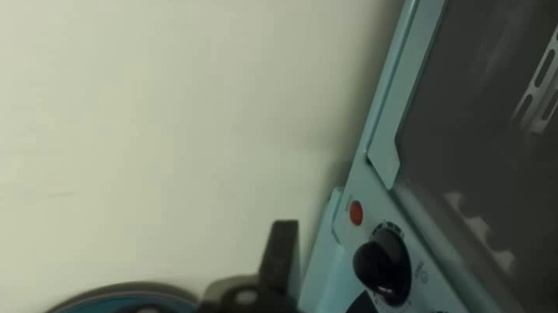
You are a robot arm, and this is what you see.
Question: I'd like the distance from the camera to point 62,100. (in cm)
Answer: 26.7 cm

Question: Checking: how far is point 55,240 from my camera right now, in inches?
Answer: 12.2 in

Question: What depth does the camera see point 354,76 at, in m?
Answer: 0.305 m

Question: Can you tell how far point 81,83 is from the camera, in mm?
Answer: 264 mm

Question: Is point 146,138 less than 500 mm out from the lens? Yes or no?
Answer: Yes

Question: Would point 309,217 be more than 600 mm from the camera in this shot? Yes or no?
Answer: No

